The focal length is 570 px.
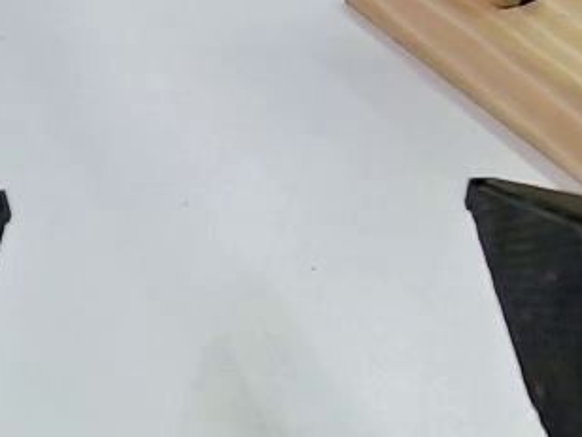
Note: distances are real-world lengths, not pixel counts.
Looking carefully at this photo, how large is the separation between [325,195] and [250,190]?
1.02 inches

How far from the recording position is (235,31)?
0.259 metres

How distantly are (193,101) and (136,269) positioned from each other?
83mm

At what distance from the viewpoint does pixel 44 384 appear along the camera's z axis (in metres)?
0.146

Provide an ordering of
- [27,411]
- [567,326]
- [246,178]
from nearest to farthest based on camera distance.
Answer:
[567,326] < [27,411] < [246,178]

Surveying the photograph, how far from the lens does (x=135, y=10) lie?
0.860ft

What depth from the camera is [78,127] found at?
0.684 feet

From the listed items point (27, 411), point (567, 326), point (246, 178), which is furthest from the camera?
point (246, 178)

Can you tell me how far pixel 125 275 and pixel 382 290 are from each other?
0.077 meters

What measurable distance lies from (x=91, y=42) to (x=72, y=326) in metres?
0.143

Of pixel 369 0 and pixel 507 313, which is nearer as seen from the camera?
pixel 507 313

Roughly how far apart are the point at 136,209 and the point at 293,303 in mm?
61

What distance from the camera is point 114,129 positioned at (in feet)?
0.691

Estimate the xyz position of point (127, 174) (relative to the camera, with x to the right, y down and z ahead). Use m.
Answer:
(-0.058, -0.015, 0.196)

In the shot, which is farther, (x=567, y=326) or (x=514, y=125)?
(x=514, y=125)

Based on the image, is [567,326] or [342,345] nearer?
[567,326]

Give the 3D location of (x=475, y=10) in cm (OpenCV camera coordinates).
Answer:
(7.1, -8.2, 23.2)

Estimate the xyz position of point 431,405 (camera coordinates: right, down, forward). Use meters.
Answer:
(0.035, 0.047, 0.157)

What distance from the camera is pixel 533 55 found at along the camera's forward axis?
215 millimetres

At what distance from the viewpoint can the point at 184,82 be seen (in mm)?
232

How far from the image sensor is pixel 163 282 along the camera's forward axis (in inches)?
6.71

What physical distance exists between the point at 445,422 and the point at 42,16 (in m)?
0.236

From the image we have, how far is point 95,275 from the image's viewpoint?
0.169m
